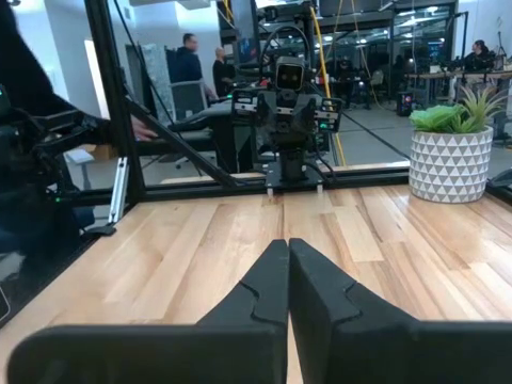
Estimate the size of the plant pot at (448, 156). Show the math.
Physical size ≈ 12.0 cm
Opposite edges: (451, 134), (451, 202)
Size in pixels = 202 − 134 = 68 px
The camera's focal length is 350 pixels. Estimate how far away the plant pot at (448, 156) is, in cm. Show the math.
Depth = focal length × physical size / size in pixels = 350 × 12.0 / 68 = 61.8 cm
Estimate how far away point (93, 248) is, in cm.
59.1
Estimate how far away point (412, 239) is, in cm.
50.8
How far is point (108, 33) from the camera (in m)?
0.685
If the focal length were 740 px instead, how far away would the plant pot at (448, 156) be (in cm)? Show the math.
Depth = focal length × physical size / size in pixels = 740 × 12.0 / 68 = 130.6 cm
